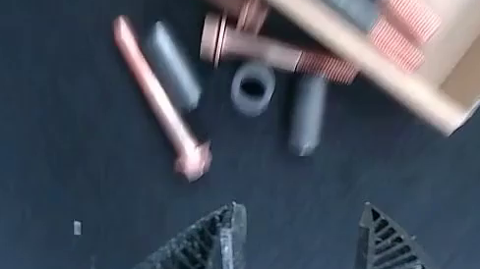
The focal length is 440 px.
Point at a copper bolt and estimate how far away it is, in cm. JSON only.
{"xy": [192, 163], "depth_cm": 21.8}
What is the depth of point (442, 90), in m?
0.220
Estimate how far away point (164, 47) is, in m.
0.201
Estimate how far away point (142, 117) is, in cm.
22.2
